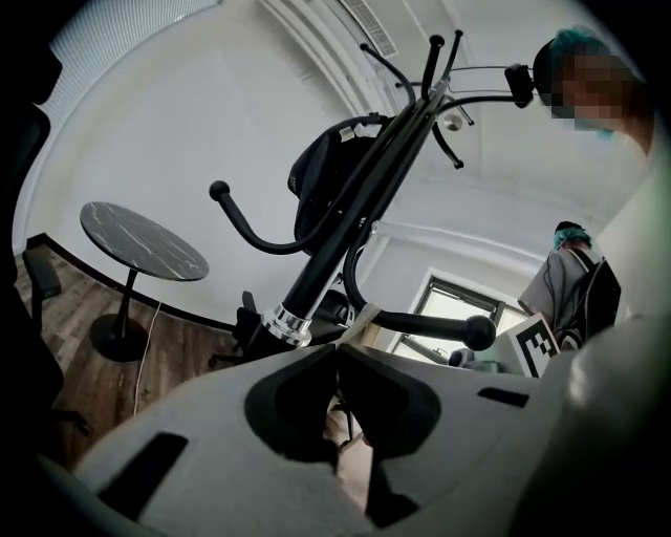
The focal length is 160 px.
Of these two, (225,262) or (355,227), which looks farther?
(225,262)

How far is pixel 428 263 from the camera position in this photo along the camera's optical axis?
1767 mm

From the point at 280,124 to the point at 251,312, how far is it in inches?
66.58

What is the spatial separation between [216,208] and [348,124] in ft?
4.400

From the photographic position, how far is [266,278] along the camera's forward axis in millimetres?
1573

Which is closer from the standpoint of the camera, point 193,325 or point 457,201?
point 193,325

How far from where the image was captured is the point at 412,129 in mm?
166

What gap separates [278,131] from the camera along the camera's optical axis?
3.896 ft

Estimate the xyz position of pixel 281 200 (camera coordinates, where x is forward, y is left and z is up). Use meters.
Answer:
(1.450, 0.536, 0.658)

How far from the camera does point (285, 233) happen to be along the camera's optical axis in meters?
1.582

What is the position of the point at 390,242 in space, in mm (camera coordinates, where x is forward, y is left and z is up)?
(2116, -757, 342)

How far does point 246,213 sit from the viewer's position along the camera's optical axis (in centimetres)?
125.9

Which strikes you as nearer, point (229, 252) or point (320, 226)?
point (320, 226)

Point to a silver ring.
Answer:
(288, 323)

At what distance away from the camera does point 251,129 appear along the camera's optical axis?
3.365 ft

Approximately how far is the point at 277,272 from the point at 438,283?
6.373 ft

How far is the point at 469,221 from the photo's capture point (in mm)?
1546

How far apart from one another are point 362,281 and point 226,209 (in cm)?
193.1

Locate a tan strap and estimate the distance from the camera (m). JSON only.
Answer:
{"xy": [364, 321], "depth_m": 0.114}
